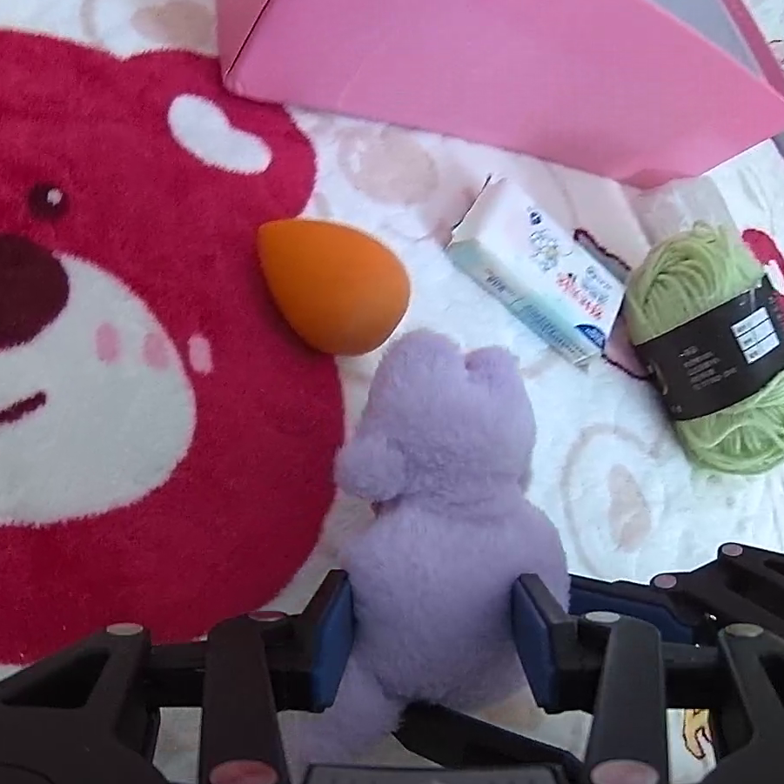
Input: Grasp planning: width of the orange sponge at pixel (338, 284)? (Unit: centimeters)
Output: Approximately 4.5cm.
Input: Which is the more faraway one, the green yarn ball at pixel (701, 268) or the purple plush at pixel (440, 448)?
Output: The green yarn ball is further away.
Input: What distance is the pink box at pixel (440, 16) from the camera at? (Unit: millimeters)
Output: It's about 193mm away.
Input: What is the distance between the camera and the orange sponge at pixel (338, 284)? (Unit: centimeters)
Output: That's 19.7cm.
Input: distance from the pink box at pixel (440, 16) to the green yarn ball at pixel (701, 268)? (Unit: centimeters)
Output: 15.7cm or so.
